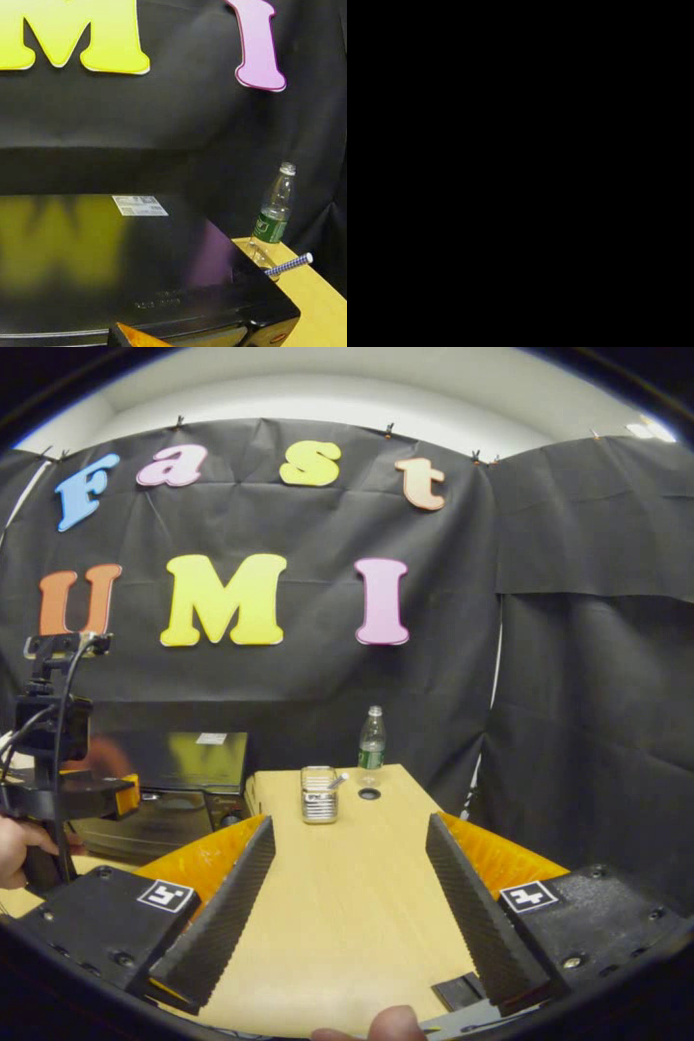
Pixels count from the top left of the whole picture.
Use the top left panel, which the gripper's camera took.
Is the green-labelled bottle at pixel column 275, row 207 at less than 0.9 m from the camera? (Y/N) Y
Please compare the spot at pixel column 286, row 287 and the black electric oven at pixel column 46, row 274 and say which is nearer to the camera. the black electric oven at pixel column 46, row 274
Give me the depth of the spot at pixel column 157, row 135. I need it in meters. 0.669 m
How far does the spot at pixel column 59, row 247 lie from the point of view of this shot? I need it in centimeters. 18.7 cm
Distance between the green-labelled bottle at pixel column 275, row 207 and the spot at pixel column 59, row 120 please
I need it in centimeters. 42.5 cm
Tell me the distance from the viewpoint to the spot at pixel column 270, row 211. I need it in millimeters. 497 mm
